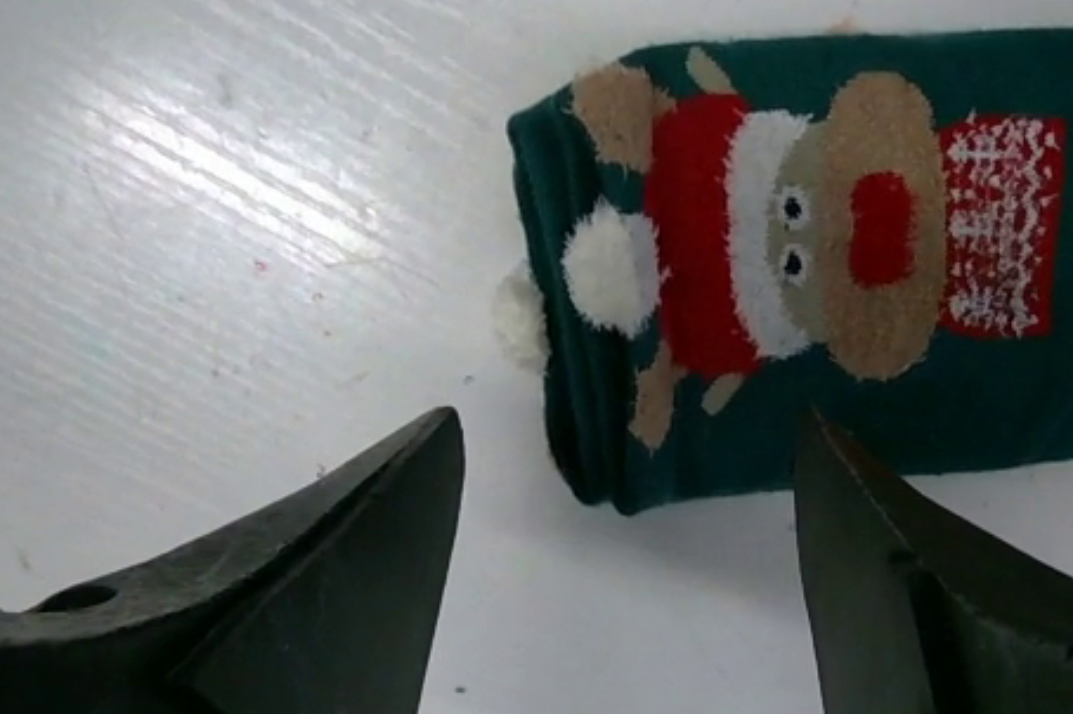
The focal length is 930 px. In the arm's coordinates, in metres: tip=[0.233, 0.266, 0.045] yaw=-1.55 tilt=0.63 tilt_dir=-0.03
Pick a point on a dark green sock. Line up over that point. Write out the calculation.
Dark green sock: at (1003, 249)
Going straight down, the gripper lands at: (625, 403)
Error right in the picture ≈ 0.070 m
Error up in the picture ≈ 0.026 m
Picture right, in the arm's axes = (cos(yaw), sin(yaw)) = (cos(-1.55), sin(-1.55)) = (0.021, -1.000)
Picture up, in the arm's axes = (-sin(yaw), cos(yaw)) = (1.000, 0.021)
Move = error right × picture right + error up × picture up = 0.070 × (0.021, -1.000) + 0.026 × (1.000, 0.021) = (0.027, -0.069) m
New position = tip + move = (0.233, 0.266) + (0.027, -0.069) = (0.260, 0.197) m
Distance to move = √(0.027² + (-0.069)²) = 0.074 m
Lined up already (within 0.02 m)? 0.074 ≥ 0.02, so no
